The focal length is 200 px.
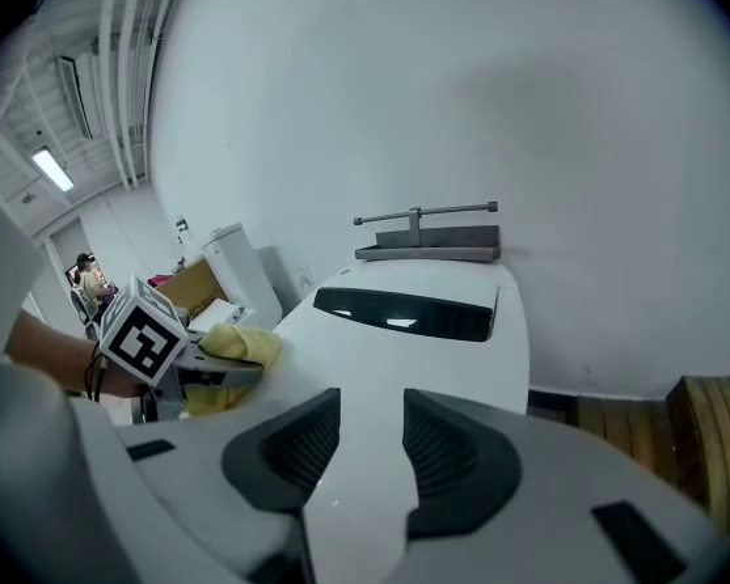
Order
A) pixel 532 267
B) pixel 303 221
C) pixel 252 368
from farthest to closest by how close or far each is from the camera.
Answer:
pixel 303 221, pixel 532 267, pixel 252 368

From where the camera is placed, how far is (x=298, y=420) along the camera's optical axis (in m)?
0.073

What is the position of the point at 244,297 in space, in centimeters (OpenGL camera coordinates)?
(-50.2, -2.6, -75.2)

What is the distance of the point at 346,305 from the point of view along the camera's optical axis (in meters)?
0.322

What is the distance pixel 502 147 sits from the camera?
0.260m

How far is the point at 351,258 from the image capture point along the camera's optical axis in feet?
1.975

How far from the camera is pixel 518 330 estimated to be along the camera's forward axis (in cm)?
18.7

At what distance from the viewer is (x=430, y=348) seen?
218mm

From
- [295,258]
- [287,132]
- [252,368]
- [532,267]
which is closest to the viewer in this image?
[252,368]

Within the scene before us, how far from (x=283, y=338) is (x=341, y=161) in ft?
1.441

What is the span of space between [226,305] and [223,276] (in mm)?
133

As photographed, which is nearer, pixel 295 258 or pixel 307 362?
pixel 307 362

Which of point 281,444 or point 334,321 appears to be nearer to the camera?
point 281,444

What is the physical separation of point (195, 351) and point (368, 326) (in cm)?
23.0

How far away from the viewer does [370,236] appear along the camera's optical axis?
0.522 meters

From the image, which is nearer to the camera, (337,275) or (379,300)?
(379,300)

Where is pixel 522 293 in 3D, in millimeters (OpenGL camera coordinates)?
(346, -5, -367)

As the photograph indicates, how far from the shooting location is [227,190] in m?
0.825

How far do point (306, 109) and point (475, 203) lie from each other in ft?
1.626

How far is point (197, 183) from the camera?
1028 millimetres

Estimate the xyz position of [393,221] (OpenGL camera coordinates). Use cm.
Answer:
(7.0, 17.1, -46.2)

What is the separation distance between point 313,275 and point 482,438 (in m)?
0.763

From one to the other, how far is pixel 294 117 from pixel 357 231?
387 mm
